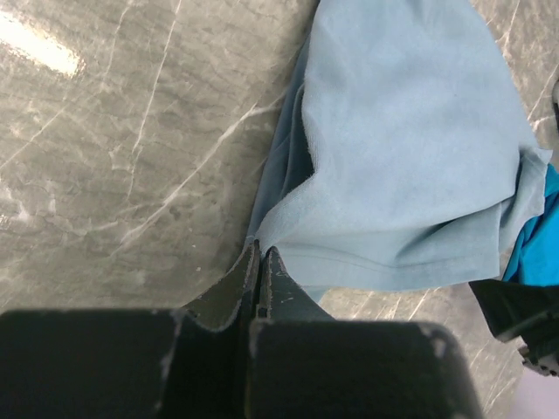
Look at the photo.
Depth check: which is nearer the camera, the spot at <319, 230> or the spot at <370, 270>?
spot at <319, 230>
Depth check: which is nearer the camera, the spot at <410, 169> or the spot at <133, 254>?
spot at <133, 254>
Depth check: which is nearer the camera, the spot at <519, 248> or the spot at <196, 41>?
spot at <196, 41>
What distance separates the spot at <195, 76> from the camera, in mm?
185
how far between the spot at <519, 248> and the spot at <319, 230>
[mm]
432
